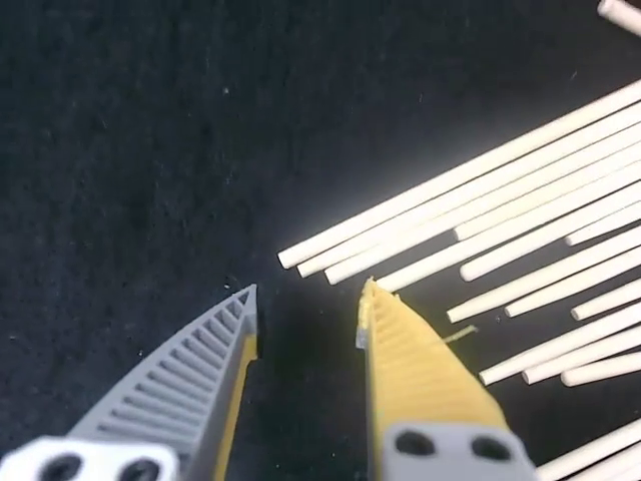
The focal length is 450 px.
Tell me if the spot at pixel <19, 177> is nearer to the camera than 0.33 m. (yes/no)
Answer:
Yes
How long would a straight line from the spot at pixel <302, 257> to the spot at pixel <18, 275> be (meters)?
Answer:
0.089
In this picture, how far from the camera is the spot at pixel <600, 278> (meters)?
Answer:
0.153
